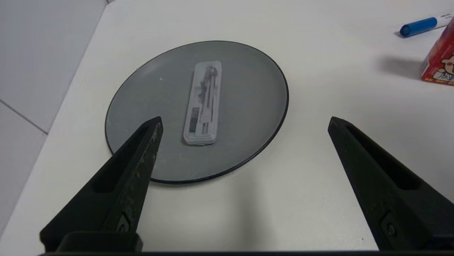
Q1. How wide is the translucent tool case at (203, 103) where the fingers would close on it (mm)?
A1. 38 mm

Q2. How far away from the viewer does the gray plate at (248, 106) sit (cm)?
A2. It's about 27.4 cm away.

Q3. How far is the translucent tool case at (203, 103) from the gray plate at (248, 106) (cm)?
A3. Around 5.7 cm, point to point.

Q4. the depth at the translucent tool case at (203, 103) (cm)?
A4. I'd estimate 28.8 cm.

